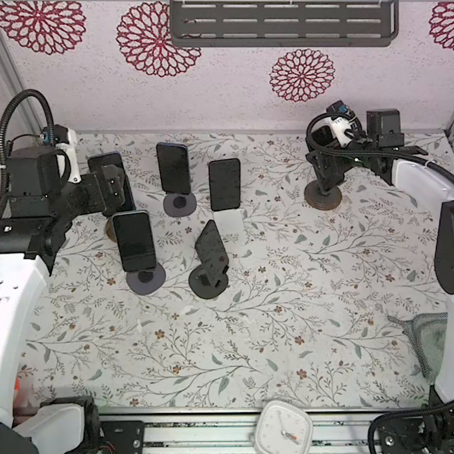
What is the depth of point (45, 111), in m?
0.638
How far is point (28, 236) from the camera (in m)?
0.522
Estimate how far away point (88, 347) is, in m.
0.868
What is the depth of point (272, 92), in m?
1.195
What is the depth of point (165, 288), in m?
0.948
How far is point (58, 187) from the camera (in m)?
0.603
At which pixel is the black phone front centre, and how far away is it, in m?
(214, 257), 1.026 m
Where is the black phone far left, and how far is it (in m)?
(127, 197), 0.977 m
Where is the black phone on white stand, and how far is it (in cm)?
(223, 170), 96.0 cm
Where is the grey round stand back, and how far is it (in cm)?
(178, 206), 108.4 cm
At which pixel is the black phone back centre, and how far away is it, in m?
(174, 164), 0.979 m
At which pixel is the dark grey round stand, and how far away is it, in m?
(207, 281), 0.885 m
